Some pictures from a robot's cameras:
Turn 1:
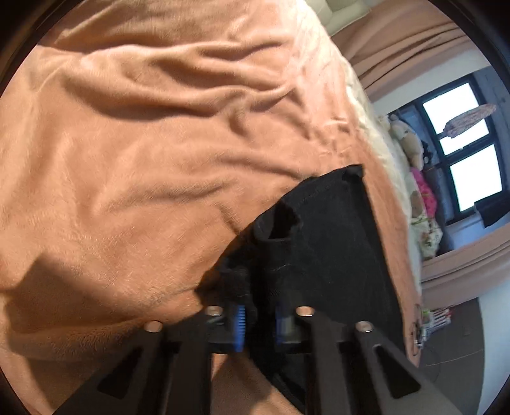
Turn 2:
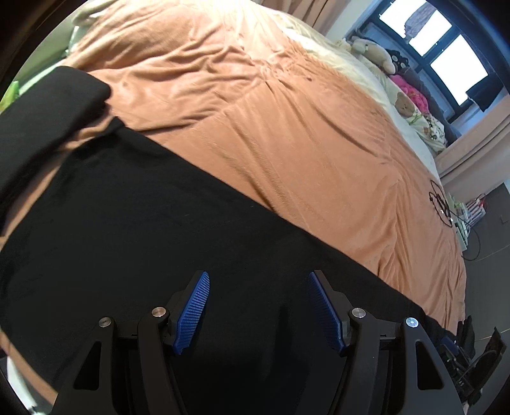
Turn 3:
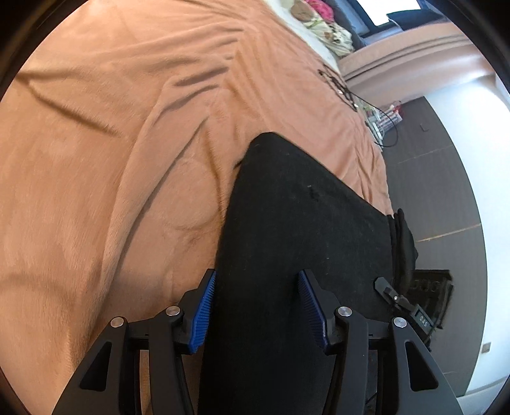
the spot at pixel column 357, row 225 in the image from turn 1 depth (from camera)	21.7 centimetres.
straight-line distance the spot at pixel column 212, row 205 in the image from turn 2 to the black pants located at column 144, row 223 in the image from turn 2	6.2 centimetres.
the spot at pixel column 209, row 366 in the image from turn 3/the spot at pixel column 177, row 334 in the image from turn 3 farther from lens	The spot at pixel column 209, row 366 in the image from turn 3.
